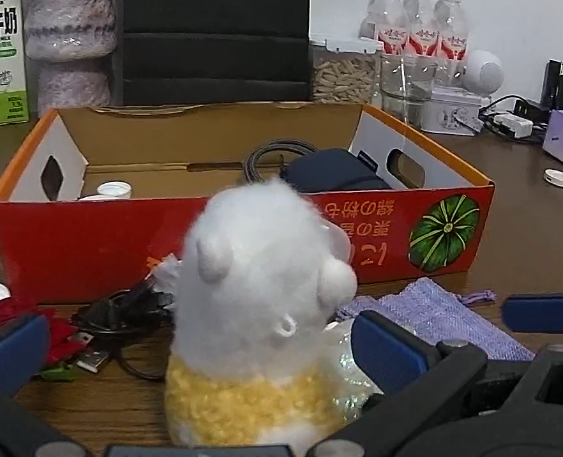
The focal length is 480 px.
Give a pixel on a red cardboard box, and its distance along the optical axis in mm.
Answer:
[109,245], 256 mm

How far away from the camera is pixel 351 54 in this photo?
2.141ft

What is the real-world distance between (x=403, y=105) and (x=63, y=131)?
0.474 m

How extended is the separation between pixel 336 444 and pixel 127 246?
0.215m

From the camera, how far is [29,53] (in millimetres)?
556

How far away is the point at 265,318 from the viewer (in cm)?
13.7

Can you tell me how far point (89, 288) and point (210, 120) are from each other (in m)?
0.252

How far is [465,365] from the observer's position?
93 millimetres

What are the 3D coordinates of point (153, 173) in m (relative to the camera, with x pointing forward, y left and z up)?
(0.465, 0.128, 0.055)

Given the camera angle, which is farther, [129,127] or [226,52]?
[226,52]

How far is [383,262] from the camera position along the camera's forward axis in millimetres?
317

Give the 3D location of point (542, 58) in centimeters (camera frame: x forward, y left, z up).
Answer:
(83.8, -55.5, 33.2)

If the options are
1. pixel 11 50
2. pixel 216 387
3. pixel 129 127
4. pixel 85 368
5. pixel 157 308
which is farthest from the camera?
pixel 11 50

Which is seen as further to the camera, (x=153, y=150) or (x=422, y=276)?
(x=153, y=150)

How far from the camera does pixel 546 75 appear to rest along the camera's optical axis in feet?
2.806

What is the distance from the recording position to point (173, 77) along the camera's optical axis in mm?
616

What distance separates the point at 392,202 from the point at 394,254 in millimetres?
41

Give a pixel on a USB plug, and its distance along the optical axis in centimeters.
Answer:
(94, 359), 22.8 centimeters

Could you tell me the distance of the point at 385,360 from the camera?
0.126 meters

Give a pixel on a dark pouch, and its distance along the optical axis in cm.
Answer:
(333, 170), 39.6 cm
